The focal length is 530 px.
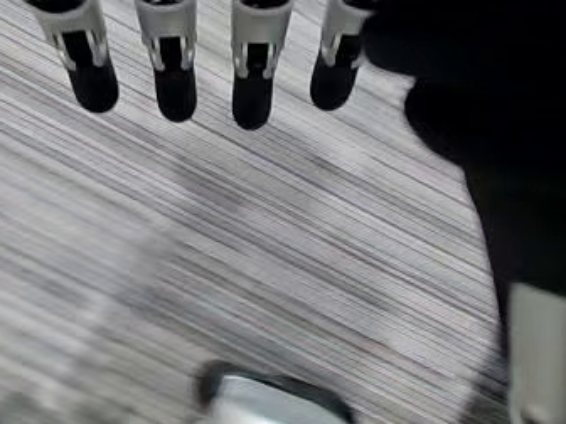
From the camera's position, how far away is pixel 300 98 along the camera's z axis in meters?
0.611

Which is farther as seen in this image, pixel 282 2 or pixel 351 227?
pixel 351 227

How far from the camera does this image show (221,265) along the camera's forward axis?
578mm

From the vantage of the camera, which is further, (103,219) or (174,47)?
(103,219)

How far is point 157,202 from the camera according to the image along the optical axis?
57.1 centimetres

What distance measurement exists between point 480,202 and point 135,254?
52.6 centimetres

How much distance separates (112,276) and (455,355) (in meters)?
0.401

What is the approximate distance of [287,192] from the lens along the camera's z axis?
0.599m

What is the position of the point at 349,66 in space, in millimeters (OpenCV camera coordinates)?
(20, -45, 166)

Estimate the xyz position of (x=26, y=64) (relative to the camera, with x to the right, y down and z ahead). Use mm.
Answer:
(-277, -158, 559)

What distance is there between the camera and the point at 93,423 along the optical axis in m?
0.544

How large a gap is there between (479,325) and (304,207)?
0.817 ft

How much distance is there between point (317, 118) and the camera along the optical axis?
0.613m

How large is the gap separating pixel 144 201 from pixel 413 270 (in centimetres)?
31.7

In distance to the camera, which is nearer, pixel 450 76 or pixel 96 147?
pixel 450 76

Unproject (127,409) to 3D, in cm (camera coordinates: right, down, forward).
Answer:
(-16.8, 21.3, 55.0)

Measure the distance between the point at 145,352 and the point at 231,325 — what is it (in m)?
0.097

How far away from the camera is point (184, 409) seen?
22.04 inches

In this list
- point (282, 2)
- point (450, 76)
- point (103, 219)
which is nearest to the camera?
point (450, 76)

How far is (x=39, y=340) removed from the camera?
0.541 metres

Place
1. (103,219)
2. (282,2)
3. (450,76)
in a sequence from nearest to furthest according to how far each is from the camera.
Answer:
(450,76)
(282,2)
(103,219)

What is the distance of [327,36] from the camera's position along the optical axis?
0.152 metres

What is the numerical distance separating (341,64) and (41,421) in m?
0.533
